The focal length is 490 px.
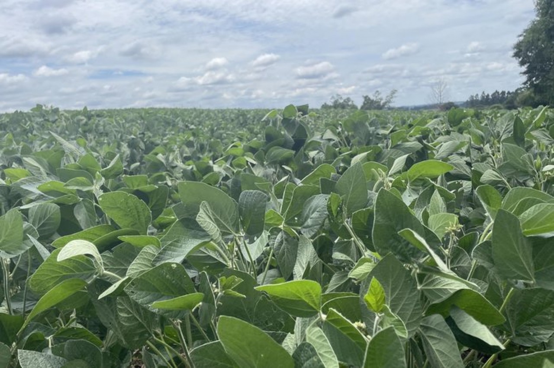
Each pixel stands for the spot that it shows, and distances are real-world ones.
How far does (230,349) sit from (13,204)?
1.33 m

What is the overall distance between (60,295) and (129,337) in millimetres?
149

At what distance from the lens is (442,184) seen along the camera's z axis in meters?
1.54

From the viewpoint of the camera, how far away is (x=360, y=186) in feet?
3.29

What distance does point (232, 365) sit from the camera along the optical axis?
0.65 m

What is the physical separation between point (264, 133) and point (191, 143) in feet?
5.55

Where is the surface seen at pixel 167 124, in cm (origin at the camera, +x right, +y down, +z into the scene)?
(-275, -149, 1223)

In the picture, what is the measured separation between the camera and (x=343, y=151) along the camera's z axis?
2.39m

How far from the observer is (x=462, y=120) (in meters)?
4.05

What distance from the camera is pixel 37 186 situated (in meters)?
1.42

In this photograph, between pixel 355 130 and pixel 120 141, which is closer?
pixel 355 130

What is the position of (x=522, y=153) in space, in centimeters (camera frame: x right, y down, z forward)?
(76, -10, 151)

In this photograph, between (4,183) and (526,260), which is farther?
(4,183)

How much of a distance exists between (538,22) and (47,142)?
51282mm

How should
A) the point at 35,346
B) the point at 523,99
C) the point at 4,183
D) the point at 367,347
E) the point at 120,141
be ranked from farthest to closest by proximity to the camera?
the point at 523,99 → the point at 120,141 → the point at 4,183 → the point at 35,346 → the point at 367,347

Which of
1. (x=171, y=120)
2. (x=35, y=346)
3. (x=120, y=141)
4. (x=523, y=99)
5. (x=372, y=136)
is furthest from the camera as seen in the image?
(x=523, y=99)

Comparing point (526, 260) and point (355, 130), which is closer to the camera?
point (526, 260)

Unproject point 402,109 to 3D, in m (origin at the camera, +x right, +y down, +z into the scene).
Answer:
(8.42, -5.05, 32.84)

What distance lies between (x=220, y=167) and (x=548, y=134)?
152 centimetres

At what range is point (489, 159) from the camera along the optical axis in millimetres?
2221

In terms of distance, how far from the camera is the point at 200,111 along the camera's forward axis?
26.4m

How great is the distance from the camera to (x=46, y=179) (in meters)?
1.53

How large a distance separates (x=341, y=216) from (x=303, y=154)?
1.10 metres
